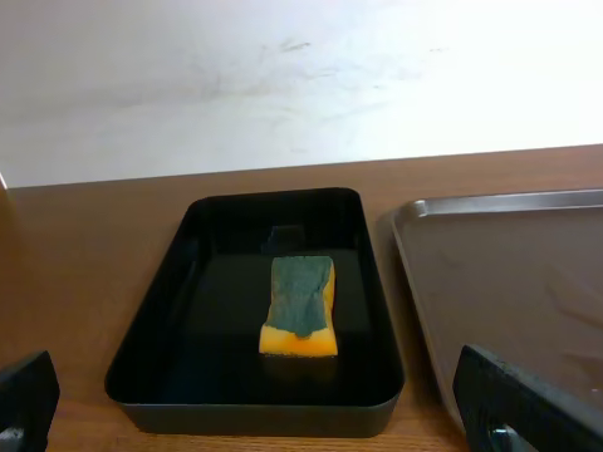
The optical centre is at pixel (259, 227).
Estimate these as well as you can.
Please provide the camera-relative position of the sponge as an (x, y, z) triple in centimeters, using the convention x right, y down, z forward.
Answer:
(2.9, 7.7, 29.2)
